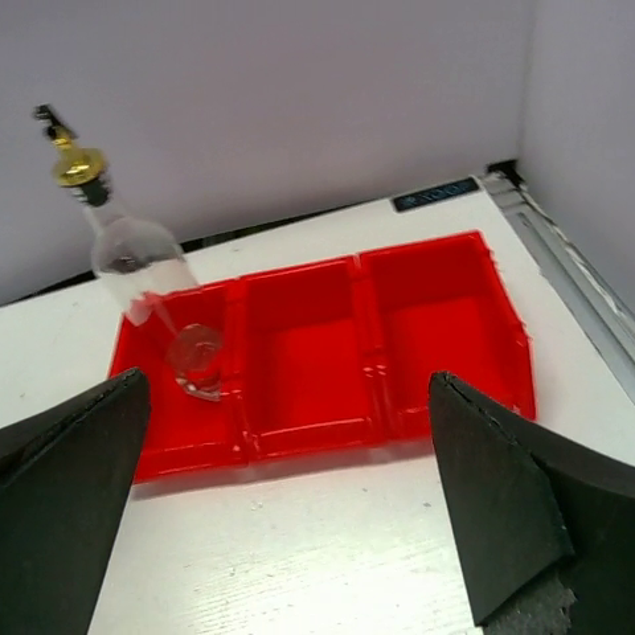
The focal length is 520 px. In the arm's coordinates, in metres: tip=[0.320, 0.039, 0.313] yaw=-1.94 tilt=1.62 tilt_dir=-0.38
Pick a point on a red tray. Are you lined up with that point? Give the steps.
Red tray: pixel (338, 343)
Where the gripper would land if it went straight down: (399, 622)
Gap right in the picture ≈ -0.035 m
Gap up in the picture ≈ 0.257 m
Picture right, in the arm's axes = (cos(yaw), sin(yaw)) = (cos(-1.94), sin(-1.94)) = (-0.361, -0.933)
Picture up, in the arm's axes = (-sin(yaw), cos(yaw)) = (0.933, -0.361)
Move = gap right × picture right + gap up × picture up = -0.035 × (-0.361, -0.933) + 0.257 × (0.933, -0.361) = (0.252, -0.060) m
New position = tip + move = (0.320, 0.039) + (0.252, -0.060) = (0.572, -0.021) m
Distance to move = √(0.252² + (-0.060)²) = 0.259 m
Lined up (within 0.02 m)? 0.259 ≥ 0.02, so no
